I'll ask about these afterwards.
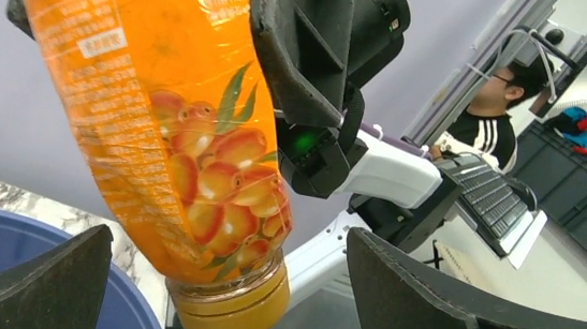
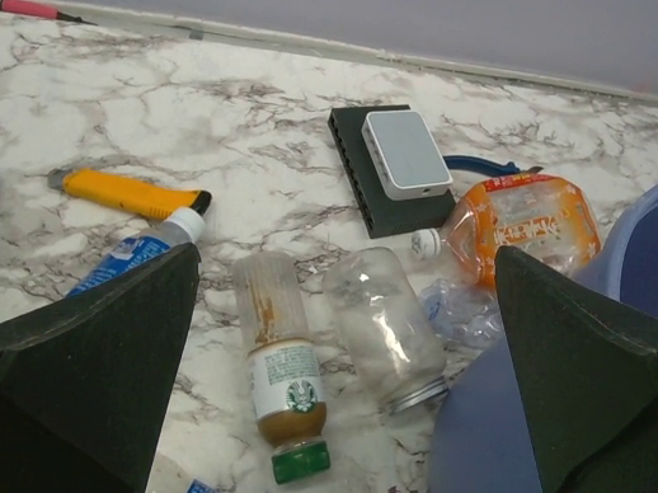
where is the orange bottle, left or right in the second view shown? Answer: right
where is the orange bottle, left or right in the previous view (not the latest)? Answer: left
